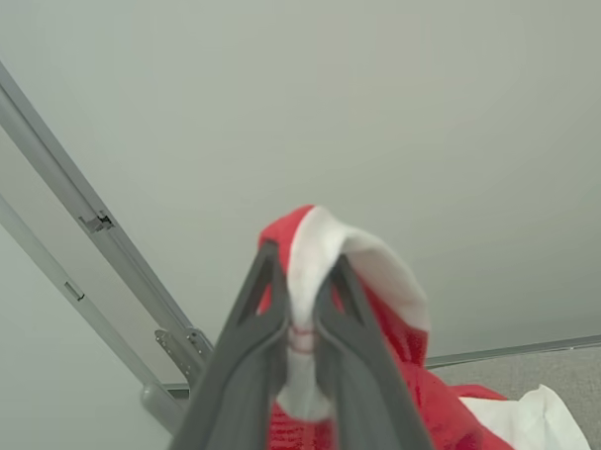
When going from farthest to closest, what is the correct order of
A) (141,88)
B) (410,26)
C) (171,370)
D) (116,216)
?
(171,370), (116,216), (141,88), (410,26)

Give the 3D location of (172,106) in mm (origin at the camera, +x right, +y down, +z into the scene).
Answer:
(-148, -138, 559)

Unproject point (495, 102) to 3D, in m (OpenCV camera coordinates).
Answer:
(0.201, -0.126, 0.503)

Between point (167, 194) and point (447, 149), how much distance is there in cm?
34.9

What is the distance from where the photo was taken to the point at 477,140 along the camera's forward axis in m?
0.528

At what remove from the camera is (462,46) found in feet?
1.572

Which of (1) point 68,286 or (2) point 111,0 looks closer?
(2) point 111,0

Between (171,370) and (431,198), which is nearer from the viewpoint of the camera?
(431,198)

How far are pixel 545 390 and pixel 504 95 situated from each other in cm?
30.4

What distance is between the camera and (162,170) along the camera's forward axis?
1.996ft

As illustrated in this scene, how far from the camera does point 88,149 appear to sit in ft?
1.990

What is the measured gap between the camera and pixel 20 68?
1.819 feet

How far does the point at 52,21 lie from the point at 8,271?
284mm

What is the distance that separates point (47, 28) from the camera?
52.5 centimetres

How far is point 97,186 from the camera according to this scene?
0.636m

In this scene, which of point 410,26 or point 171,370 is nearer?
point 410,26

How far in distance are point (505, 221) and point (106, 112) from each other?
49.2 cm

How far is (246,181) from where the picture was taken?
60.0 cm

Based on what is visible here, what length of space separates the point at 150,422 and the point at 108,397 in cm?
8.6

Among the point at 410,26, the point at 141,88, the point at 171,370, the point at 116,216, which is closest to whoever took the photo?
the point at 410,26

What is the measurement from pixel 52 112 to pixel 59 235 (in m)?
0.158

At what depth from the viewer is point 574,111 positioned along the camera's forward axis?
0.495 metres

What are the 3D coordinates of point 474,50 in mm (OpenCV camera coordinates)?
(172, -172, 480)
